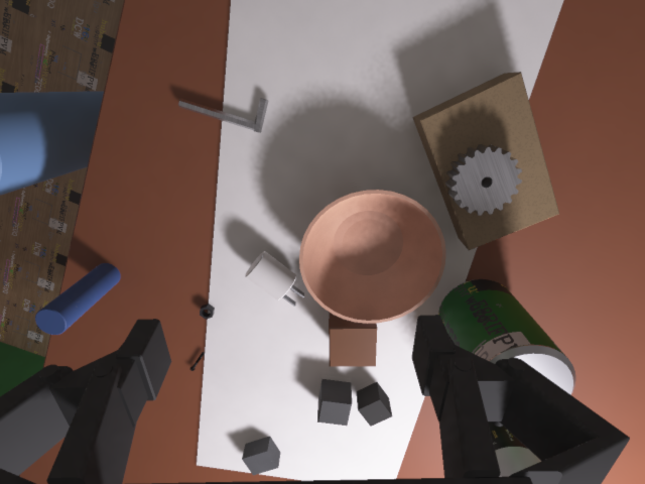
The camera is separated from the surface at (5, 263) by 122 cm.
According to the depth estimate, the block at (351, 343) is 35 cm from the camera.
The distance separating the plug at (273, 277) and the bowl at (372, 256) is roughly 9 cm.
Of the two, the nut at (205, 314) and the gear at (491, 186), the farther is the nut.
